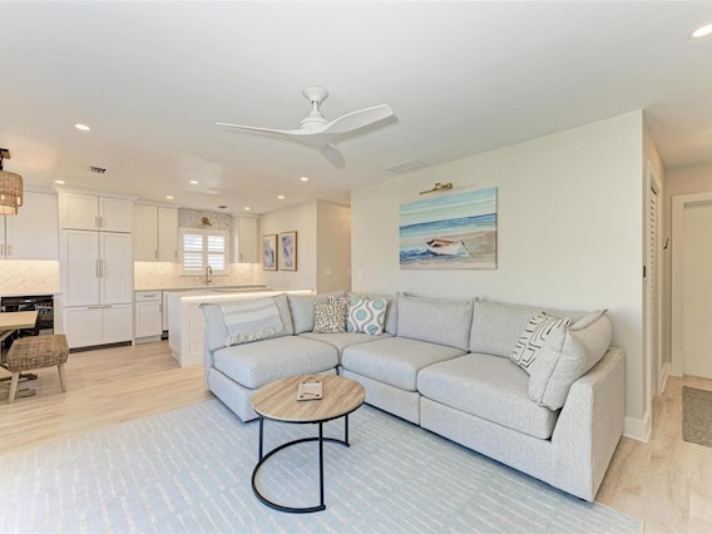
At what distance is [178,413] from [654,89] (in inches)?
172

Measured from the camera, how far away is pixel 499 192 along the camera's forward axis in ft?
11.0

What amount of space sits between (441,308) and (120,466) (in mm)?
2794

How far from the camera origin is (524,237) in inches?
125

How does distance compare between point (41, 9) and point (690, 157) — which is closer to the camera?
point (41, 9)

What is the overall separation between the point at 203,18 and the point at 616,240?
10.1ft

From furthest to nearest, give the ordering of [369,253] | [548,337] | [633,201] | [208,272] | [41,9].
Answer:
[208,272] > [369,253] > [633,201] > [548,337] > [41,9]

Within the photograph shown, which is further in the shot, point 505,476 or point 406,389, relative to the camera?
point 406,389

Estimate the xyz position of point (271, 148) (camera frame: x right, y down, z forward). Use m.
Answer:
(-0.83, -1.17, 3.37)

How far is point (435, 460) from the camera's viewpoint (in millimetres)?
2256

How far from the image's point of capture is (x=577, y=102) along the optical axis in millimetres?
2379

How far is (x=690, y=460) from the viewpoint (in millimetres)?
2225

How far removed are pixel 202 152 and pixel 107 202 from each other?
313 centimetres

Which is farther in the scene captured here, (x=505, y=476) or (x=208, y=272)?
(x=208, y=272)

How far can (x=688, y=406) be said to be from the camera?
305cm

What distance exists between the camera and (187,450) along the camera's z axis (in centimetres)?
240

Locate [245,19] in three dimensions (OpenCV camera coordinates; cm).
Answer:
(-52, -116, 160)

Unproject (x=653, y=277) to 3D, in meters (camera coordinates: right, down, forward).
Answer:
(2.72, 0.10, 3.05)

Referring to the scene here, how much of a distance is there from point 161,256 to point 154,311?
3.34 ft

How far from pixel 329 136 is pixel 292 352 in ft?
6.35

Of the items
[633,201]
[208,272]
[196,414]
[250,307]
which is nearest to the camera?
[633,201]

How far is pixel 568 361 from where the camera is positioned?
1866 millimetres

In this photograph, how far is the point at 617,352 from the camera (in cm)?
240
